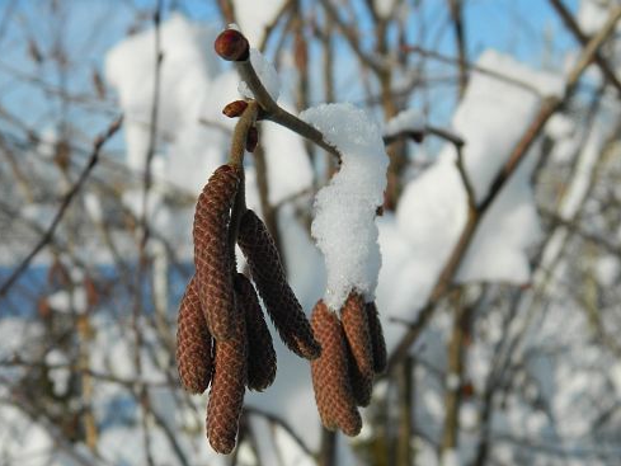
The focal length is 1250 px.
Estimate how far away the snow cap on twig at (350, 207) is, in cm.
18.8
